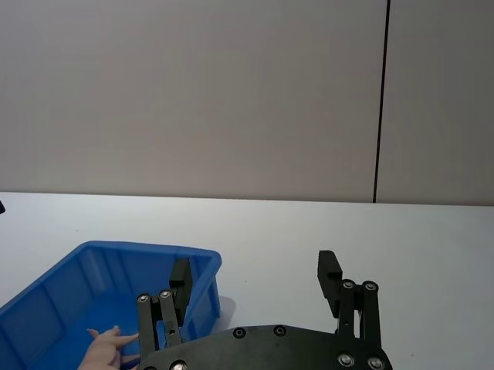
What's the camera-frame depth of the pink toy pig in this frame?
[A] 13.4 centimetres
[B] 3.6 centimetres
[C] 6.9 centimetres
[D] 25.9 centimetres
D
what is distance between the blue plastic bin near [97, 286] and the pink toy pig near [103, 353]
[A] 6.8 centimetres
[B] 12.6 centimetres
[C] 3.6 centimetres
B
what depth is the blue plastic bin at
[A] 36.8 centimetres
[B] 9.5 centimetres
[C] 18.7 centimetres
A
